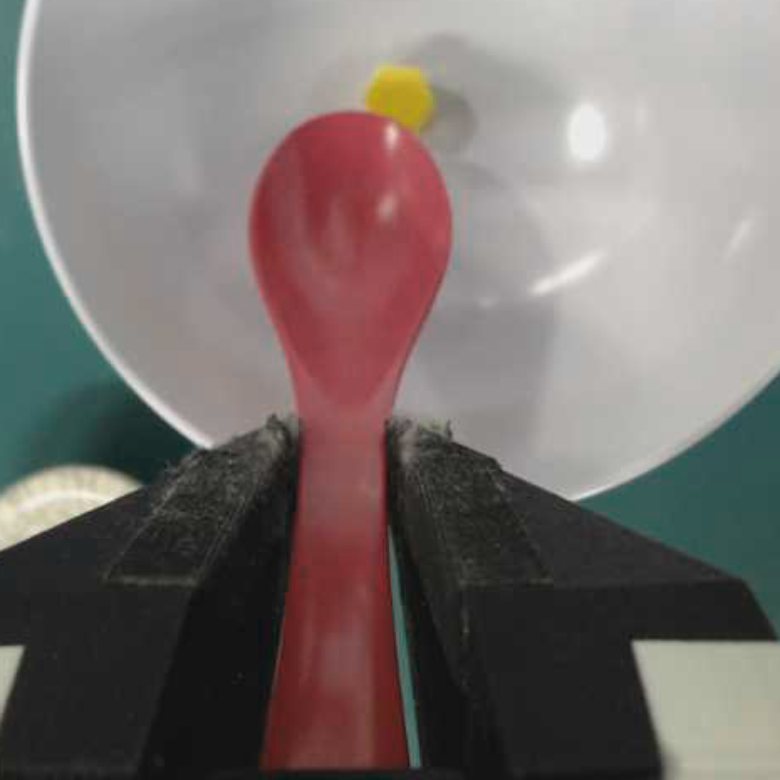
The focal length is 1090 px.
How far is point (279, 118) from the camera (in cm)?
23.0
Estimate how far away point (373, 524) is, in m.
0.153
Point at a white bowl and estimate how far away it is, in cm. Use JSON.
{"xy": [702, 228], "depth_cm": 20.6}
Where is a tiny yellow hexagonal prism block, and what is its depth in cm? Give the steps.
Position in the image: (400, 96)
Opposite edges: (373, 79), (434, 110)
Apparent size = sqrt((434 - 373)**2 + (110 - 79)**2) = 68 px
Real size ~ 1.4 cm
Depth = focal length * real size / apparent size = 1090 * 1.4 / 68 = 22.4 cm
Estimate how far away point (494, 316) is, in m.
0.220
